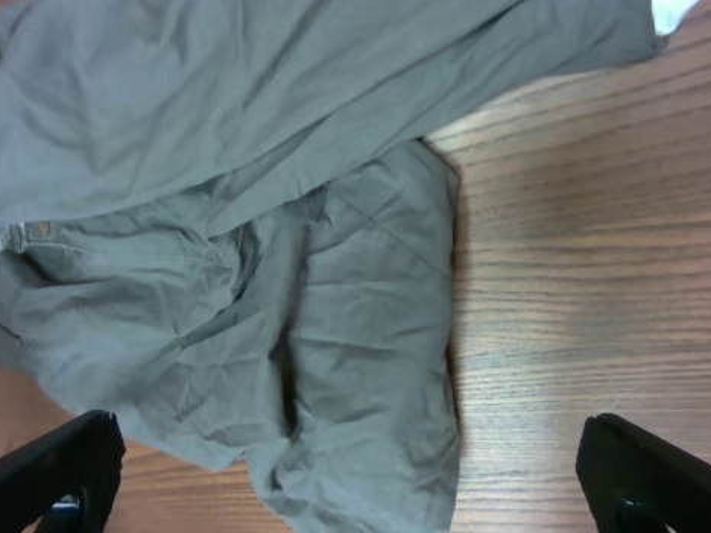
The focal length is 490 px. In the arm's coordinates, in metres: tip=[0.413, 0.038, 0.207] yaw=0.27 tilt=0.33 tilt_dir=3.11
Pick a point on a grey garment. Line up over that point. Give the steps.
Grey garment: pixel (183, 120)
Where the gripper would land: (466, 205)
Gap right in the picture ~ -0.167 m
Gap up in the picture ~ 0.045 m
Picture right, in the arm's axes = (cos(yaw), sin(yaw)) = (cos(0.27), sin(0.27)) = (0.964, 0.267)
Picture up, in the arm's axes = (-sin(yaw), cos(yaw)) = (-0.267, 0.964)
Move = gap right * picture right + gap up * picture up = -0.167 * (0.964, 0.267) + 0.045 * (-0.267, 0.964) = (-0.173, -0.001) m
New position = tip + move = (0.413, 0.038) + (-0.173, -0.001) = (0.240, 0.037) m
Distance to move = sqrt((-0.173)**2 + (-0.001)**2) = 0.173 m
Lined up to begin with (within 0.02 m)? 0.173 >= 0.02, so no
